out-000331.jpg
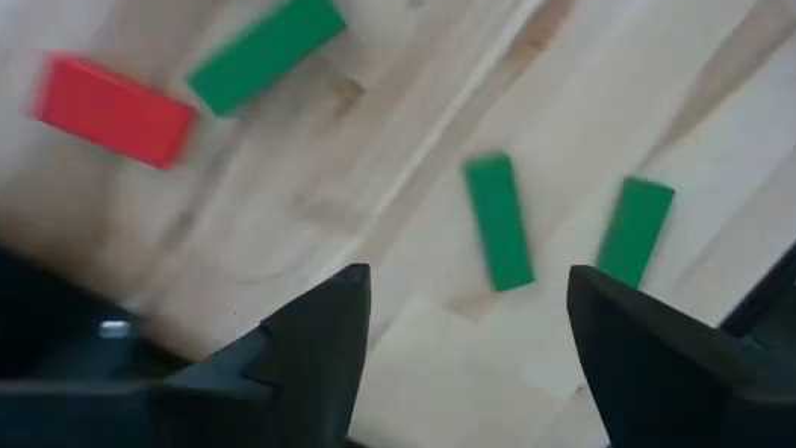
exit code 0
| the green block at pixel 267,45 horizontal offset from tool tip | 8.6 cm left |
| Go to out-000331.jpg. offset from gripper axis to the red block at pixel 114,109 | 15.6 cm left and 2.0 cm up |
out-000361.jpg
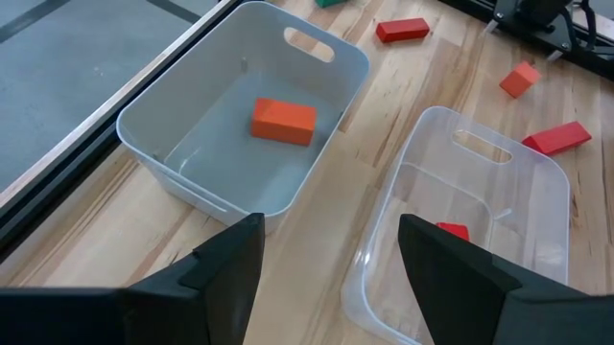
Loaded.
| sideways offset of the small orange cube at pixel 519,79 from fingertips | 27.5 cm right |
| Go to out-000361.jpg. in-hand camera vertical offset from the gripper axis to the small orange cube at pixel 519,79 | 3.6 cm up |
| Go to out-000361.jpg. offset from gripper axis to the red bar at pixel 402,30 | 12.0 cm right and 10.0 cm up |
